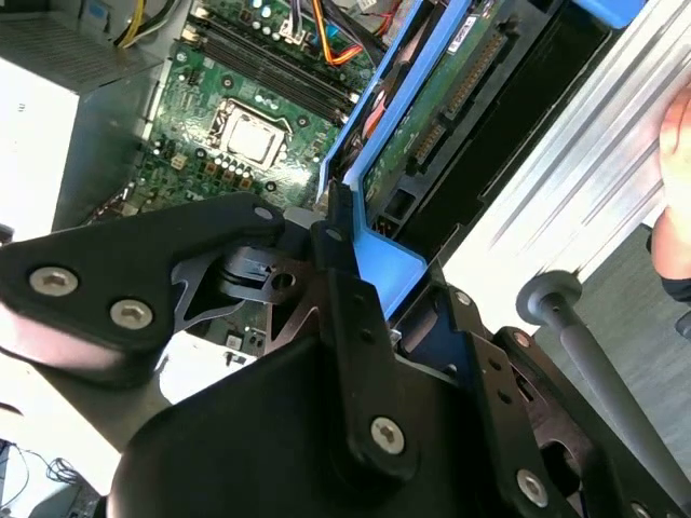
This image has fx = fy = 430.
In the depth comparison of the spot at (561,441) and the spot at (671,94), the closer one is the spot at (561,441).
Between the spot at (519,81) and the spot at (102,205), the greater distance from the camera belongs to the spot at (102,205).
Along the camera's viewing axis, the spot at (401,250) is 13 cm out.
The estimated depth of the spot at (365,229) from the camera is 13 cm.
